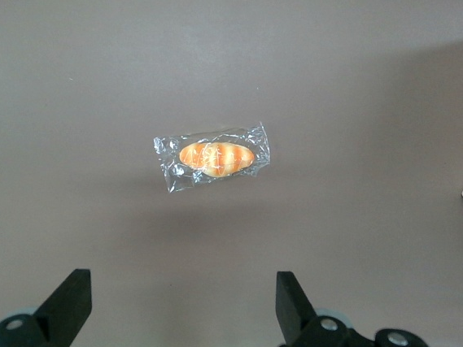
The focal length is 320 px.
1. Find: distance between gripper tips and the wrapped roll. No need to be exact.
38 centimetres
